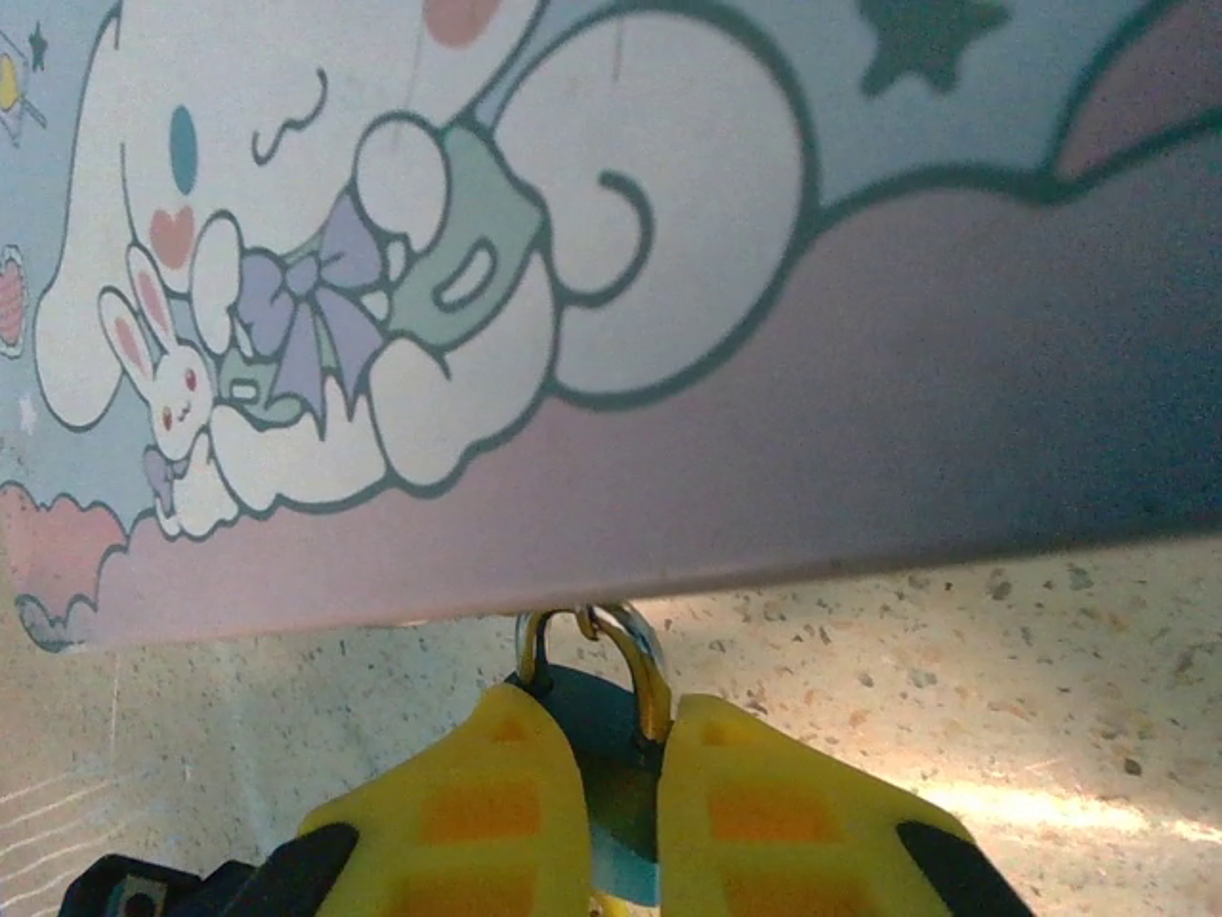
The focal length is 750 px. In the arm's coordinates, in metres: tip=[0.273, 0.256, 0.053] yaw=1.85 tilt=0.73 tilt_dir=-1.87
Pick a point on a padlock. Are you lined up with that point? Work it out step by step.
Padlock: pixel (617, 726)
Going straight down, the gripper lands at: (774, 650)
Error right in the picture ≈ 0.001 m
Error up in the picture ≈ 0.004 m
Picture right, in the arm's axes = (cos(yaw), sin(yaw)) = (cos(1.85), sin(1.85)) = (-0.276, 0.961)
Picture up, in the arm's axes = (-sin(yaw), cos(yaw)) = (-0.961, -0.276)
Move = error right × picture right + error up × picture up = 0.001 × (-0.276, 0.961) + 0.004 × (-0.961, -0.276) = (-0.004, 0.000) m
Goal = tip + move = (0.273, 0.256) + (-0.004, 0.000) = (0.269, 0.256) m
Length of the move = √((-0.004)² + 0.000²) = 0.004 m
Lined up (within 0.02 m)? 0.004 < 0.02, so yes
